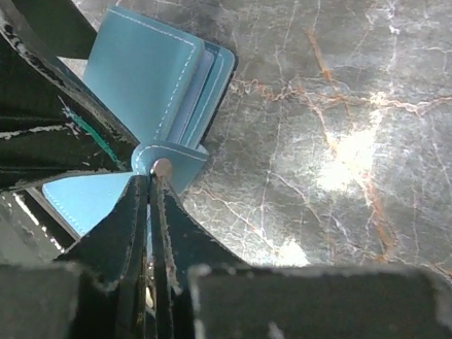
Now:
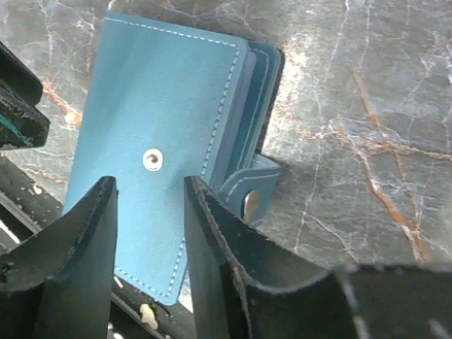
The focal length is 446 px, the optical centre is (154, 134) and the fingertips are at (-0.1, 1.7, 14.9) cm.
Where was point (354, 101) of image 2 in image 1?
[310, 61]
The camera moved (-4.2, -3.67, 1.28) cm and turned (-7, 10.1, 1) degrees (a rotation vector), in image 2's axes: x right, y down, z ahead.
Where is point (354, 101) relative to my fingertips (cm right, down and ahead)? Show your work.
Same point in image 1: (310, 61)
Lens distortion: small
Without the rotation = (310, 61) rotated by (7, -10.1, -1) degrees = (227, 6)
Disparity in x = 227 − 354 = -127 px
Pixels from centre = 227 − 154 = 73 px
Depth = (focal length × move right − pixels from centre × move ahead) / disparity = (446 × (-4.2) − 73 × 1.28) / (-127) = (-1873.2 − 93.44) / (-127) = -1966.64 / (-127) = 15.5 cm
Right of the camera = (x − centre x) × depth / focal length = (354 − 154) × 15.5 / 446 = 7.0 cm
Down from the camera = (y − centre y) × depth / focal length = (101 − 134) × 15.5 / 446 = -1.1 cm
From the fingertips = (right, down, depth) − fingertips = (7.0, -1.1, 15.5) − (-0.1, 1.7, 14.9) = (7.1, -2.8, 0.6) cm
Between the fingers? no
